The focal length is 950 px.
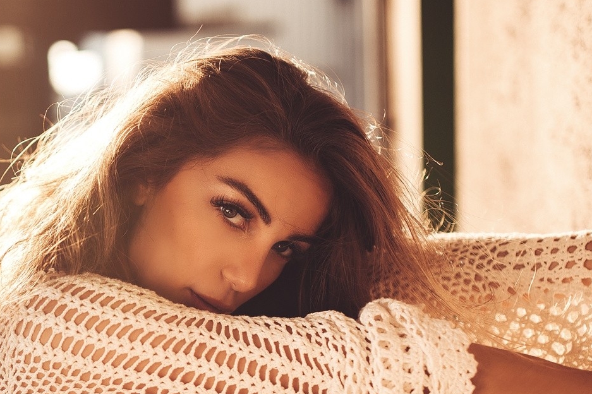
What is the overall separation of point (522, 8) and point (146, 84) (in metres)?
1.00

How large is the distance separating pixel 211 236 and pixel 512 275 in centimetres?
47

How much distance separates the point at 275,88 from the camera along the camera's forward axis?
162cm

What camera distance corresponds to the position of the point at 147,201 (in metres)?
1.62

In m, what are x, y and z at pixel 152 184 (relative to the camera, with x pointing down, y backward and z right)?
(-0.02, -1.60, -0.24)

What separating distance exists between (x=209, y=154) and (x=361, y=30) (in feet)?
43.6

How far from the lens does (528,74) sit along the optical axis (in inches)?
87.2

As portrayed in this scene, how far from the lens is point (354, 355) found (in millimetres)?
1138

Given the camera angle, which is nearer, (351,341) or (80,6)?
(351,341)

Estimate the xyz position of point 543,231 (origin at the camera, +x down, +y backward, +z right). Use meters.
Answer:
(0.08, -2.12, 0.52)

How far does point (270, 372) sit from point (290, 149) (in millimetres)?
522

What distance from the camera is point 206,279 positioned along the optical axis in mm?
1557

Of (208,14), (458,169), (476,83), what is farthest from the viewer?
(208,14)

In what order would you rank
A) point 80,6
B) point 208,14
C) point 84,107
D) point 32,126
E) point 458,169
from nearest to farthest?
point 84,107, point 458,169, point 208,14, point 80,6, point 32,126

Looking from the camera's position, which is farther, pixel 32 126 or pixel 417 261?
pixel 32 126

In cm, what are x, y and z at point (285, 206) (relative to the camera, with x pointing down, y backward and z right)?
(2, -157, -2)

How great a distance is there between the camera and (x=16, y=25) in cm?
1858

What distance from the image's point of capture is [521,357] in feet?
3.93

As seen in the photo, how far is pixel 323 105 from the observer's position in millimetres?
1630

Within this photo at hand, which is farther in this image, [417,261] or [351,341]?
[417,261]

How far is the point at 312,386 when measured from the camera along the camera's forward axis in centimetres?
115

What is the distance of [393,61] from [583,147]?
3.58m

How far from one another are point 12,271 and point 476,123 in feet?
6.15
